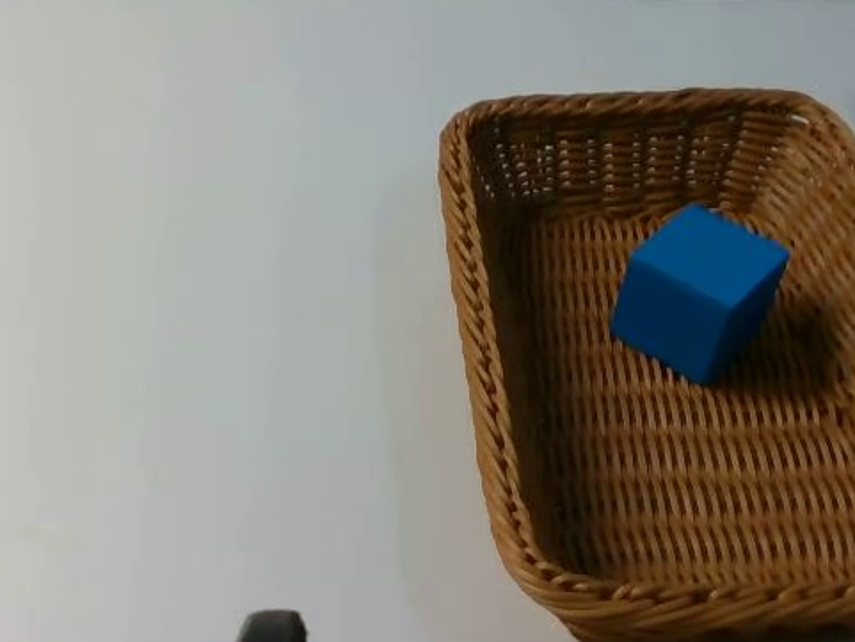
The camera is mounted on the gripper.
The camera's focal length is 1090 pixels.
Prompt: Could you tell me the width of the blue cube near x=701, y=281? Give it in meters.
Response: 0.069 m.

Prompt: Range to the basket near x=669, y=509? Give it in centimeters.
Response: 46.5 cm.

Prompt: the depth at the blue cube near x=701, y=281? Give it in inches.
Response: 18.7 in.

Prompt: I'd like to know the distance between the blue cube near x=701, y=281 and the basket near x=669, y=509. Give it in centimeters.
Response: 10.0 cm.

